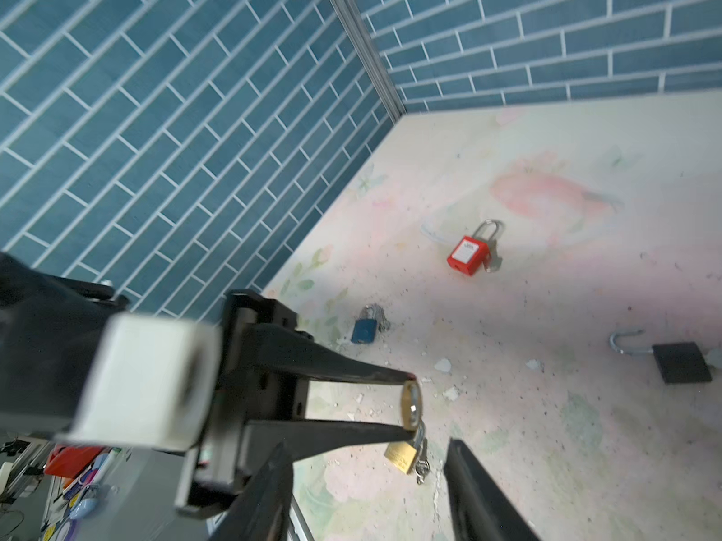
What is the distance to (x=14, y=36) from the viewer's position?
1.534 ft

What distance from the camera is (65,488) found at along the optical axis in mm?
736

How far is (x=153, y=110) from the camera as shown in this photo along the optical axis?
0.579 metres

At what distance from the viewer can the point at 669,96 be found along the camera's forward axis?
41.4cm

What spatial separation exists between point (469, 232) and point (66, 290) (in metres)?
0.470

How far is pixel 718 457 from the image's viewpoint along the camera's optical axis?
0.220m

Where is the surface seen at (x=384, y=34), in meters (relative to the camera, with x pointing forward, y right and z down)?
(0.720, 0.055, -0.504)

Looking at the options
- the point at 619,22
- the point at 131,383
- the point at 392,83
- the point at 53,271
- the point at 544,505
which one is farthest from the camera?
the point at 392,83

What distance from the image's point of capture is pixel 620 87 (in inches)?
18.83

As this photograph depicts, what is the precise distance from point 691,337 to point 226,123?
0.773 m

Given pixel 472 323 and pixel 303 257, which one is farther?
pixel 303 257

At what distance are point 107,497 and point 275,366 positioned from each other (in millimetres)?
796

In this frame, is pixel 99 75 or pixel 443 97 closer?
pixel 99 75

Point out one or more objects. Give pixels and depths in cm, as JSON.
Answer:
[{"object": "held padlock", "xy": [411, 405], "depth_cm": 14.1}, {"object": "blue padlock", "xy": [364, 328], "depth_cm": 46.9}]

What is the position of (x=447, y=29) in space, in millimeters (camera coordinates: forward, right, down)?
(604, 169, -433)

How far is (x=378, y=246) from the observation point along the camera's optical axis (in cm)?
58.2

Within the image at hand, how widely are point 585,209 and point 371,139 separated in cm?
60.1

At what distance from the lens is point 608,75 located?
1.574 feet
